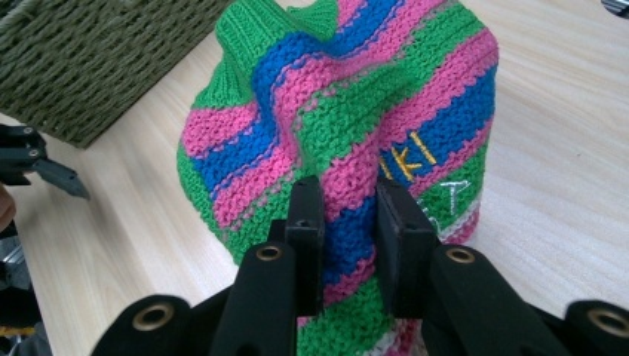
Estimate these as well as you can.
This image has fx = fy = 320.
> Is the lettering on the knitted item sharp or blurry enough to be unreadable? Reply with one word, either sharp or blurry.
Sharp
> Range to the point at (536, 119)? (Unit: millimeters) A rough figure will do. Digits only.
214
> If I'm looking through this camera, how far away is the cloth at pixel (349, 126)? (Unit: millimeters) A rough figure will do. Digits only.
87
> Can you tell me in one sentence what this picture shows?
A black gripper is positioned over a striped knitted item on a light wood-look table, with a woven olive-green object at the upper left and part of another gripper at the left edge.
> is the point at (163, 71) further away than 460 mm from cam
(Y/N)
N.
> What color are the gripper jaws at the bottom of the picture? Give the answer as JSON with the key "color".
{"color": "black"}
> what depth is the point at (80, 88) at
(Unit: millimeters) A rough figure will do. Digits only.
315
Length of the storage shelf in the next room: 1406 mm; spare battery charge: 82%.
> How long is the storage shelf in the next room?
The storage shelf in the next room is 1406 mm long.
